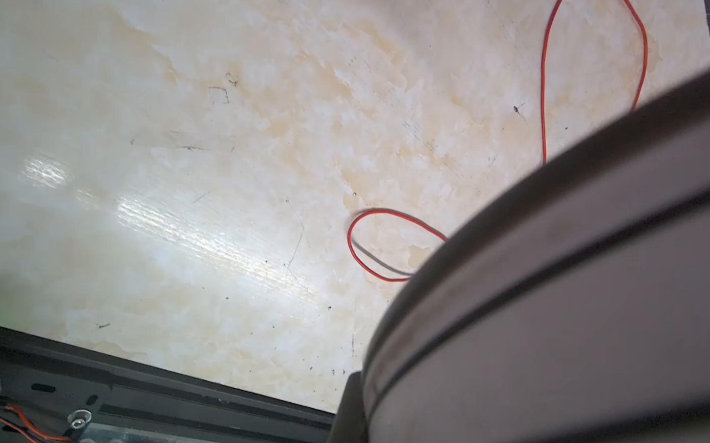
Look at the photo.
Figure out whether the point at (38, 95) or the point at (56, 328) is nearer the camera. The point at (38, 95) is nearer the lens.
How far from the point at (224, 281) is the point at (56, 328) in inches? It comes to 4.9 inches.
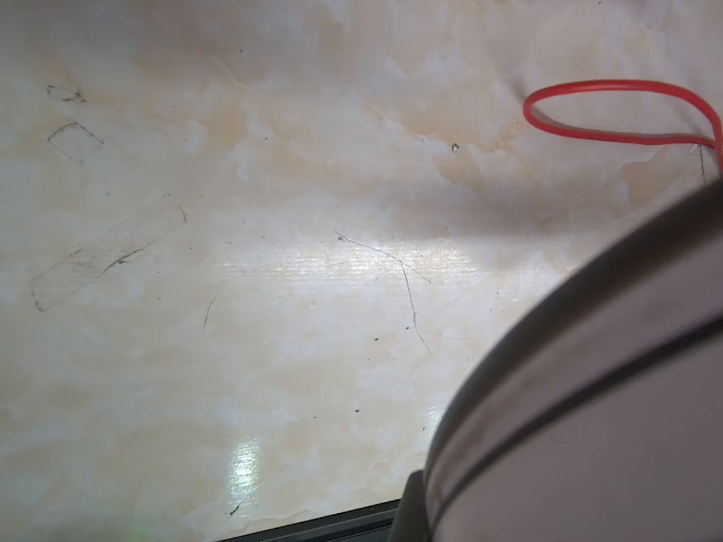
Figure out whether the point at (324, 189) or the point at (50, 409) is nearer the camera. The point at (324, 189) is nearer the lens.
How far from the point at (305, 441) is the point at (50, 409) in inches? It comes to 4.6 inches.
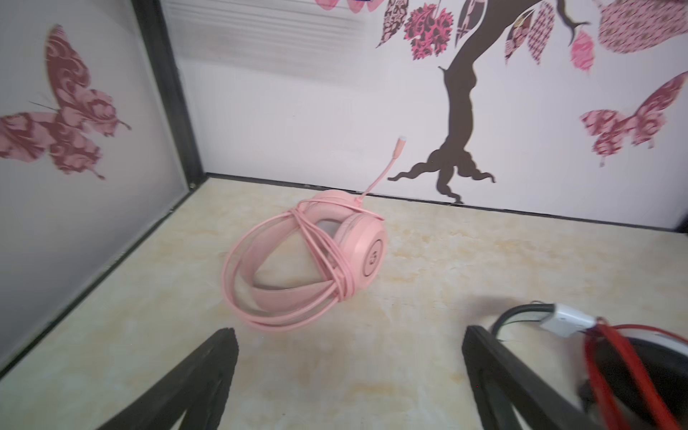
Figure out whether the point at (525, 47) or the point at (627, 236) is nearer the camera. The point at (525, 47) is nearer the lens.
How far from the point at (212, 218) is the point at (525, 47) in inches? It comes to 25.3 inches.
